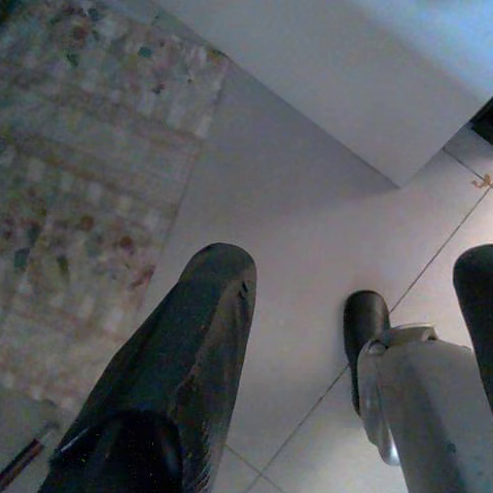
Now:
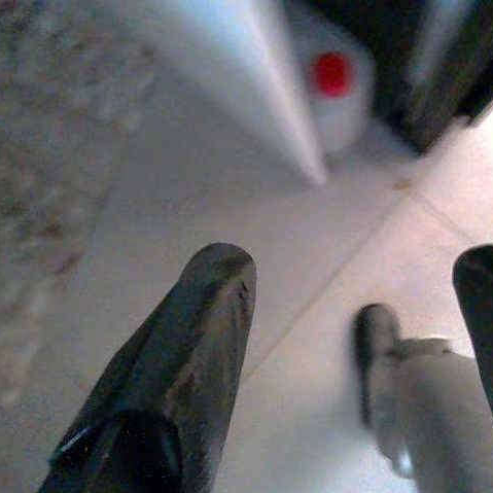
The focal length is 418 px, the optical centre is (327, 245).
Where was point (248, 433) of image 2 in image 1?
[339, 438]
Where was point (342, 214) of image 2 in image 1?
[424, 214]
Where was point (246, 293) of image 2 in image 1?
on the gripper
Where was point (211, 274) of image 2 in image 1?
on the gripper
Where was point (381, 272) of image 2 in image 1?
hidden
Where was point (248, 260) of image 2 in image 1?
on the gripper
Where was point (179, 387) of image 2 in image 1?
on the gripper
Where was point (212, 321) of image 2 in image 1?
on the gripper
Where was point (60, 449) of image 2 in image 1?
on the gripper
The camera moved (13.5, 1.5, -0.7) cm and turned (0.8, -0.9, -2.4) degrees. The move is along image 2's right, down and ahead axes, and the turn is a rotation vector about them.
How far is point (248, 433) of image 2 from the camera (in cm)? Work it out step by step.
Same point in image 1: (339, 438)
Lens distortion: small
Without the rotation = (339, 438) rotated by (-0.8, 0.9, 2.4) degrees = (337, 446)
Disparity in x = 337 − 248 = 89 px
Pixels from centre = 337 − 327 = 10 px
Depth = (focal length × move right − pixels from centre × move ahead) / disparity = (418 × 13.5 − 10 × (-0.7)) / 89 = (5643 − (-7)) / 89 = 5650 / 89 = 63.5 cm
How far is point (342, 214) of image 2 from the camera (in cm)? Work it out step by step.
Same point in image 1: (424, 214)
Lens distortion: small
Without the rotation = (424, 214) rotated by (-0.8, 0.9, 2.4) degrees = (432, 224)
Disparity in x = 432 − 342 = 90 px
Pixels from centre = 432 − 327 = 105 px
Depth = (focal length × move right − pixels from centre × move ahead) / disparity = (418 × 13.5 − 105 × (-0.7)) / 90 = (5643 − (-73.5)) / 90 = 5716.5 / 90 = 63.5 cm
